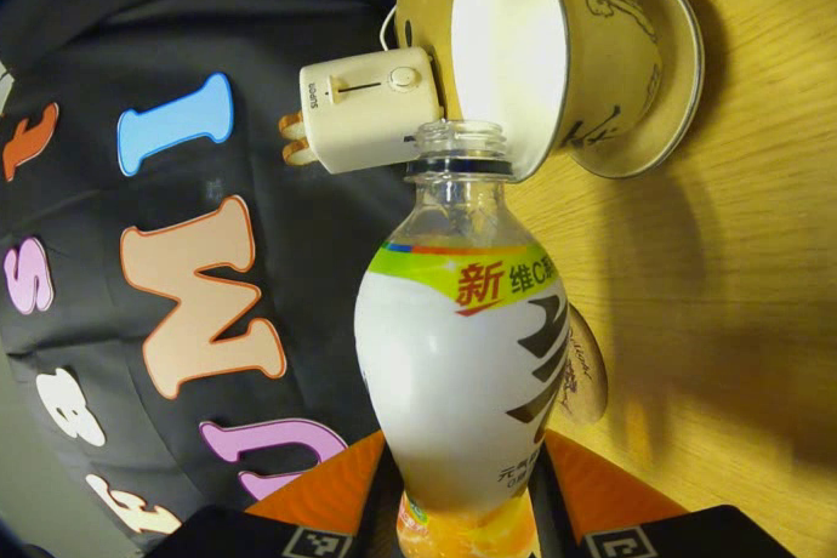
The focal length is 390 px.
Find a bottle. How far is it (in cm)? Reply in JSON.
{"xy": [460, 300], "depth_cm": 8.4}
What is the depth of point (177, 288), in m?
0.59
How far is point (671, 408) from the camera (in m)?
0.14
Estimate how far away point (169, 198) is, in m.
0.58
